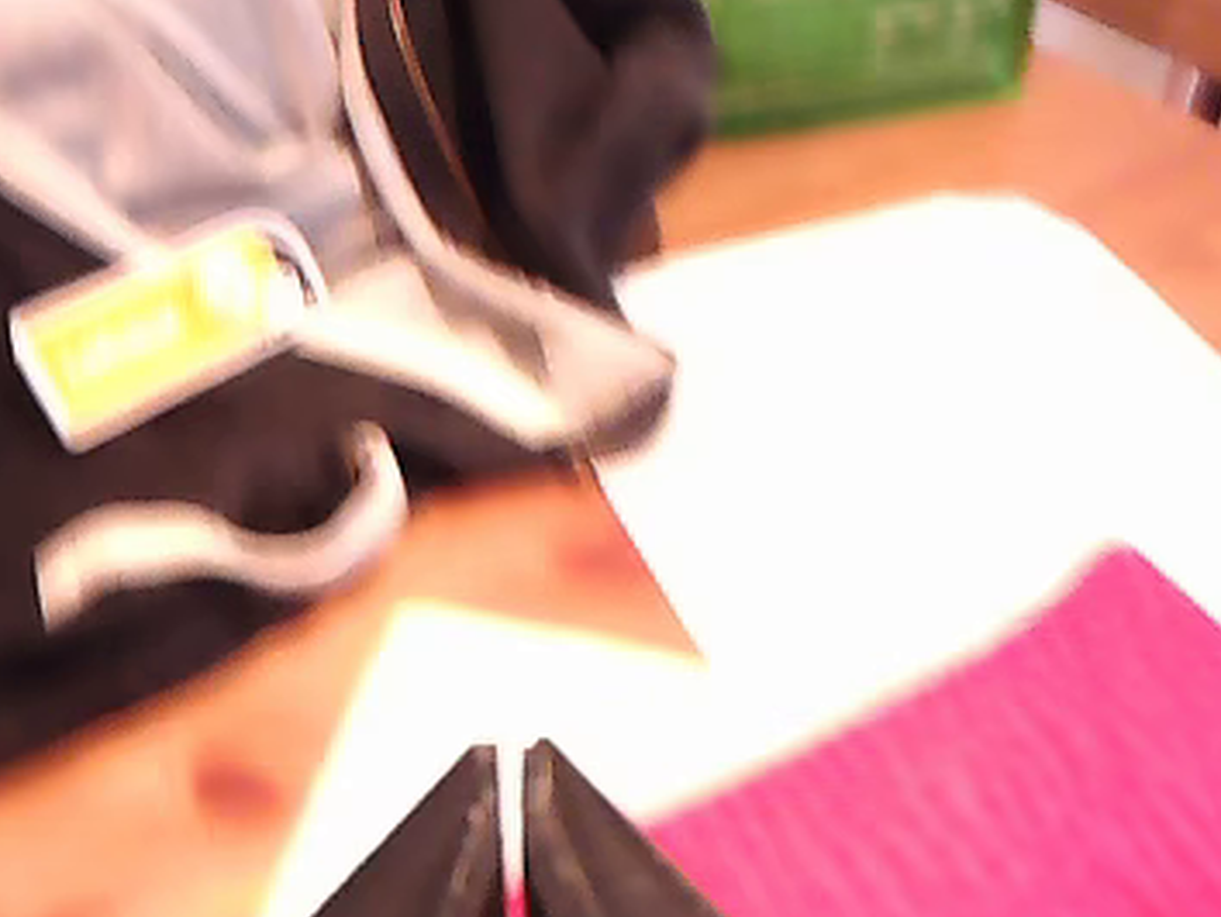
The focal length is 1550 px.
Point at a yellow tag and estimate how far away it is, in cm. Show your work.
Position in the image: (115, 346)
Endpoints: (142, 260), (203, 391)
Size in the image = sqrt((203 - 142)**2 + (391 - 260)**2) = 145 px
Actual size ~ 4.6 cm
Depth = focal length * actual size / size in the image = 1550 * 4.6 / 145 = 49.2 cm
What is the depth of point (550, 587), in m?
0.43
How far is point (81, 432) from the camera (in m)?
0.46
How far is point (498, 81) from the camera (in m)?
0.51
